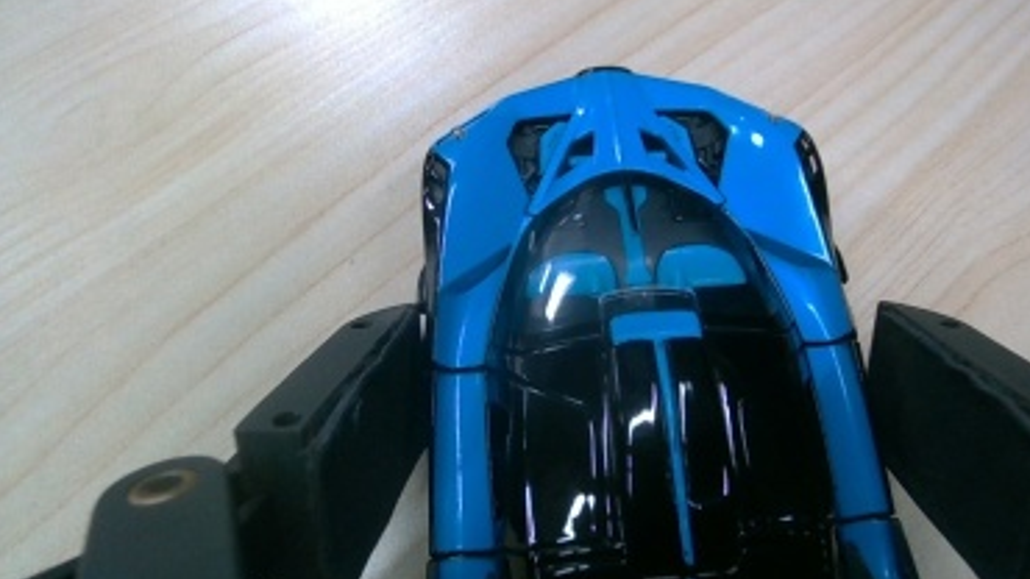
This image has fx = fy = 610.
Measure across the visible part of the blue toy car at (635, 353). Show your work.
Real span ≈ 5.6 cm
Edges: (431, 358), (857, 348)
Span in the image = sqrt((857 - 431)^2 + (358 - 348)^2) = 426 px
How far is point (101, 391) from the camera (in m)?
0.109
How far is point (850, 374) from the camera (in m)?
0.078
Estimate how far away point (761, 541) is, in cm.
6.8
